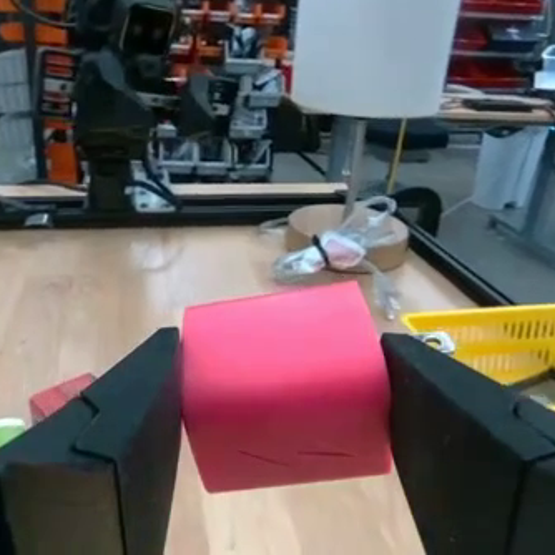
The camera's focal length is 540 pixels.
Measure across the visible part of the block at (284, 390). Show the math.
Real size ≈ 3.9 cm
Edges: (273, 294), (295, 482)
Size in pixels = √((295 − 273)² + (482 − 294)²) = 189 px
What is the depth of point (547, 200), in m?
2.90
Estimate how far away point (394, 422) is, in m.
0.09
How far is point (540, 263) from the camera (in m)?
2.75
